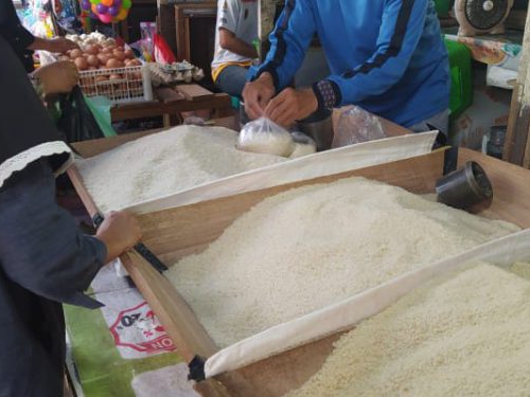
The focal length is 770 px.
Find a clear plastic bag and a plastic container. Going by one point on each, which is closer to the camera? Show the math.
Clear plastic bag: pixel (265, 138), depth ≈ 193.7 cm
Plastic container: pixel (459, 77), depth ≈ 333.4 cm
Compare the depths: 193.7 < 333.4
Closer to the camera: clear plastic bag
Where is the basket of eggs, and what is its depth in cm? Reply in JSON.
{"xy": [110, 72], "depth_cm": 336.0}
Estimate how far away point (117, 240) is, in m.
1.45
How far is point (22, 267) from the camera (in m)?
1.23
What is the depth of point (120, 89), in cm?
342.6
